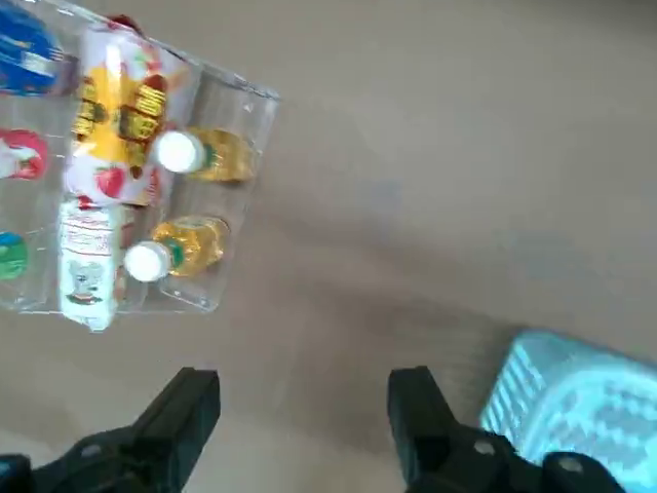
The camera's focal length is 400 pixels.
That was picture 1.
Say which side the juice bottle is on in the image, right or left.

left

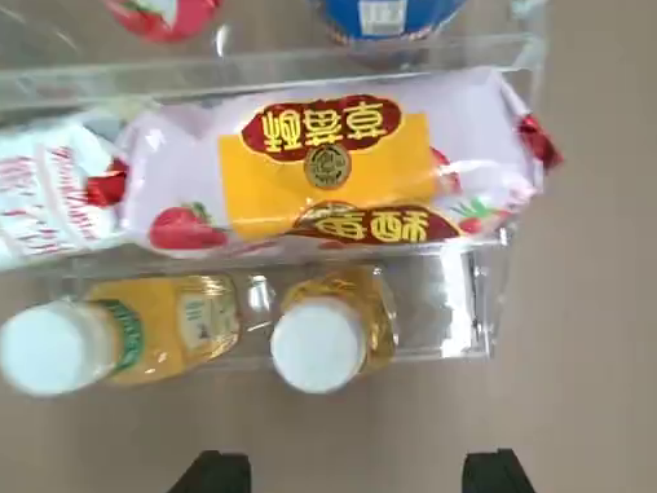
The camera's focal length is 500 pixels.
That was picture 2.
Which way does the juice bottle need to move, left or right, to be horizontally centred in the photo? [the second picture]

right

